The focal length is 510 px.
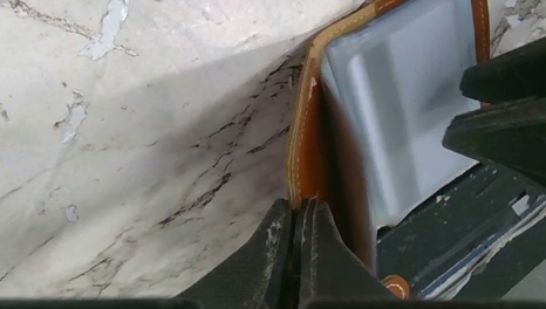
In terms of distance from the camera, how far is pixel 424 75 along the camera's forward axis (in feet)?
0.673

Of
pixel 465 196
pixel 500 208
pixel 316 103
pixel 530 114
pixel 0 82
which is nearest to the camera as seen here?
pixel 0 82

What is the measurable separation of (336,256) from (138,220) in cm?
10.0

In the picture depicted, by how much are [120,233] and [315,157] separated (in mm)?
73

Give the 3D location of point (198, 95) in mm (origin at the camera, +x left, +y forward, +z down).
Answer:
(24, 171, -20)

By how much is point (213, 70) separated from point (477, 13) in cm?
12.5

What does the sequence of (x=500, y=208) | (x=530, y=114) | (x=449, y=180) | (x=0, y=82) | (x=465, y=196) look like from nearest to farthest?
1. (x=0, y=82)
2. (x=530, y=114)
3. (x=449, y=180)
4. (x=465, y=196)
5. (x=500, y=208)

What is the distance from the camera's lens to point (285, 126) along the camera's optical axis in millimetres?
195

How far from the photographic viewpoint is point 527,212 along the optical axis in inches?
12.72

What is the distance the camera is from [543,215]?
333 mm

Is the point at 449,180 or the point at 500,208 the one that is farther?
the point at 500,208

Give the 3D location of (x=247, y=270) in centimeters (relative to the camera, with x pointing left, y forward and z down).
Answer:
(0.4, 9.2, 2.1)

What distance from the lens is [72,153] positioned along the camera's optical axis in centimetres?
15.8

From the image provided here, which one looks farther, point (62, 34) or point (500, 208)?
point (500, 208)

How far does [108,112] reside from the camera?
15.9cm

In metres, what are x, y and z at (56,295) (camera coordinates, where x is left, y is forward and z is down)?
(0.070, 0.174, 0.046)

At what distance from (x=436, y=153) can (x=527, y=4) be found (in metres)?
0.094

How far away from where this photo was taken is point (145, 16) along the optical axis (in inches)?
6.03

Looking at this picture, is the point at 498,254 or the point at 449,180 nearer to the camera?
the point at 449,180

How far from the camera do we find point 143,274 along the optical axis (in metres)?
0.188

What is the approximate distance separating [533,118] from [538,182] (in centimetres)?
3.1

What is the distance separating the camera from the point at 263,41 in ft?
0.577
